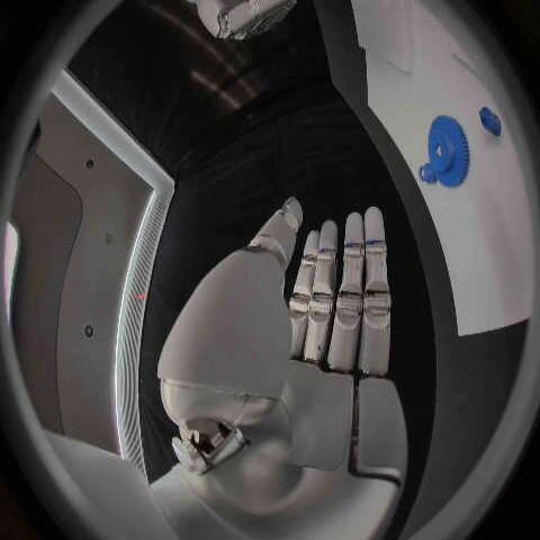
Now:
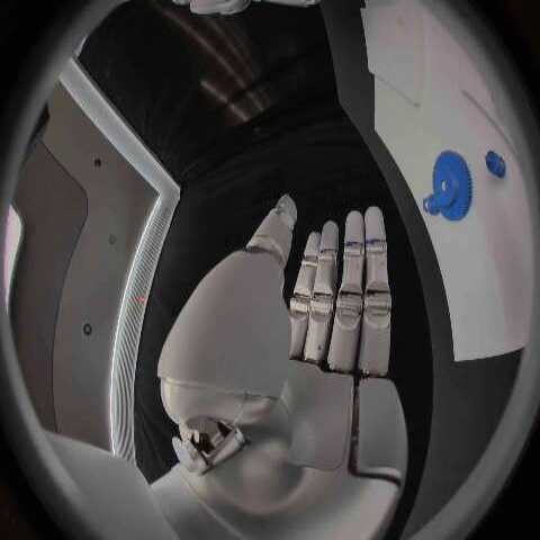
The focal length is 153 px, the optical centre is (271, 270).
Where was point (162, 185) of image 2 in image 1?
[156, 179]
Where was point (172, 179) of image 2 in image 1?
[166, 173]
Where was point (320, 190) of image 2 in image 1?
[315, 173]
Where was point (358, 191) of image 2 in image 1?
[354, 172]
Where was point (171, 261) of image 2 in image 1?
[169, 255]
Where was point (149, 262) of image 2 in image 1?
[146, 259]
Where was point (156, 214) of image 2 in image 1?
[152, 209]
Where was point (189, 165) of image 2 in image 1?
[182, 157]
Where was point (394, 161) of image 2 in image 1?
[389, 135]
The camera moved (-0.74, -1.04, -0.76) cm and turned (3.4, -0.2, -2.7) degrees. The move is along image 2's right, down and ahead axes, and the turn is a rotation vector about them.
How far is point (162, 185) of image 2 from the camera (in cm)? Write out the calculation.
In image 1: (156, 179)
Lens distortion: too large to triangulate
Depth by eye: about 121.1 cm
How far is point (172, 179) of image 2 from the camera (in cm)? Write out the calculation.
In image 1: (166, 173)
Lens distortion: too large to triangulate
Depth by eye: about 130.5 cm
